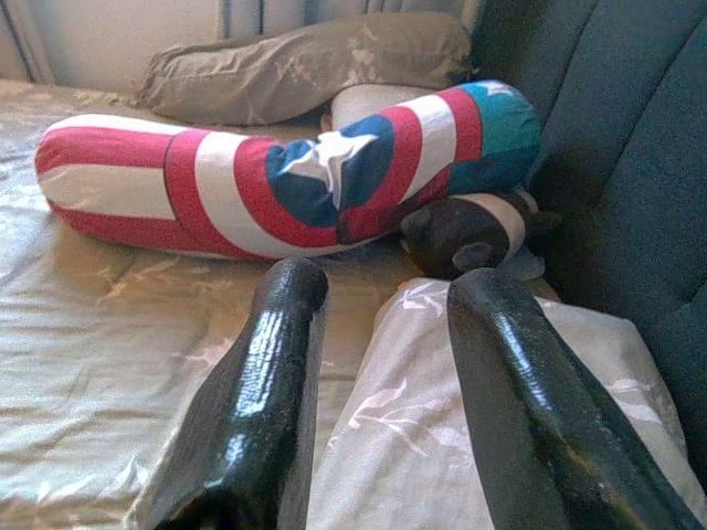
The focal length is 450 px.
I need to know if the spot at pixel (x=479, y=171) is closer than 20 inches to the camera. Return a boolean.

False

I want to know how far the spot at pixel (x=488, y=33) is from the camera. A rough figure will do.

About 43 inches

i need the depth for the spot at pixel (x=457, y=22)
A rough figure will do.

About 44 inches

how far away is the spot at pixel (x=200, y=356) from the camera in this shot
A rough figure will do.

About 22 inches

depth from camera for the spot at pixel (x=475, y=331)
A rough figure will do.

About 3 inches

